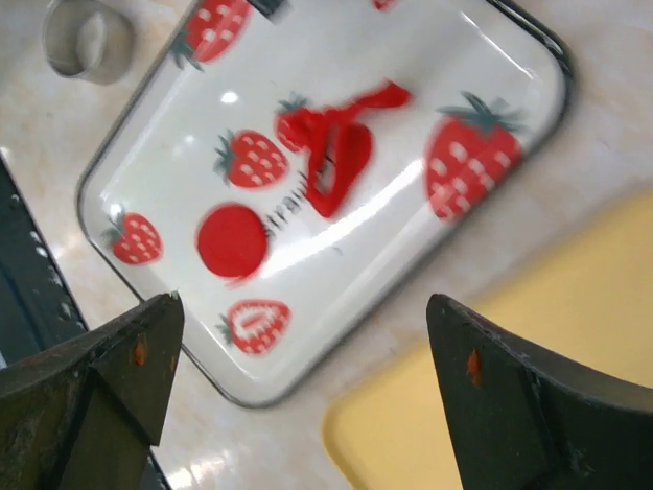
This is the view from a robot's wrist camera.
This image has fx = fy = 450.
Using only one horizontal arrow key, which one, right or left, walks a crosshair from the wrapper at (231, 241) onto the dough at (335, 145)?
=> right
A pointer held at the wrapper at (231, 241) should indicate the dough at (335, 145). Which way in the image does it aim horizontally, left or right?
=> right
